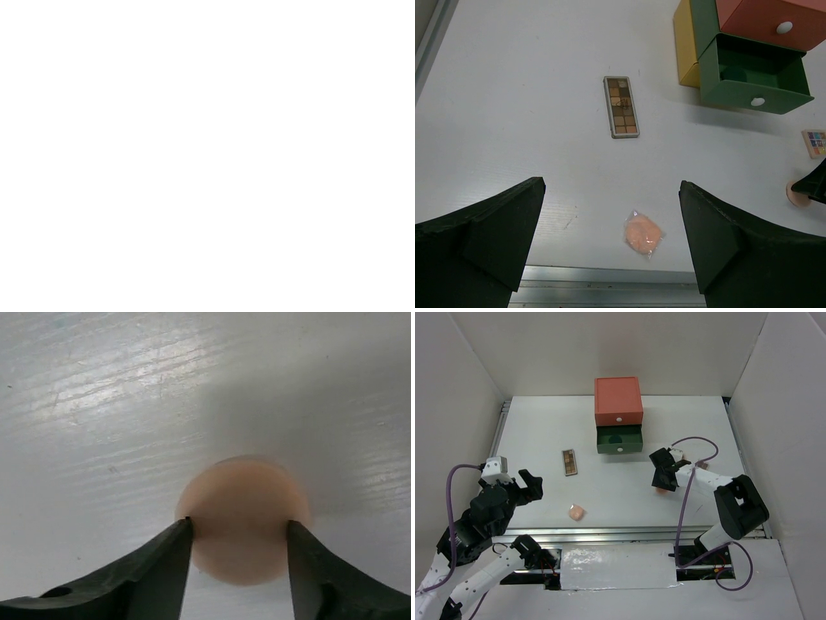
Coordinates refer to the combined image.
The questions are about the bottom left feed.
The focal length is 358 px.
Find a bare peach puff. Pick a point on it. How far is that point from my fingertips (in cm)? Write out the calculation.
Where the fingertips would meet: at (237, 529), depth ≈ 14.9 cm
Bare peach puff: at (242, 541), depth ≈ 15.5 cm
Ahead = object depth - fingertip depth = 15.5 - 14.9 = 0.6 cm
Right of the fingertips ≈ 0.2 cm
Down from the fingertips ≈ 0.6 cm
Straight-line distance = √(ahead² + right² + down²) = √(0.6² + 0.2² + 0.6²) = 0.9 cm
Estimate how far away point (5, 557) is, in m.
0.176
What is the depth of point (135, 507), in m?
0.163
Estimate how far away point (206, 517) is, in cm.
15.1
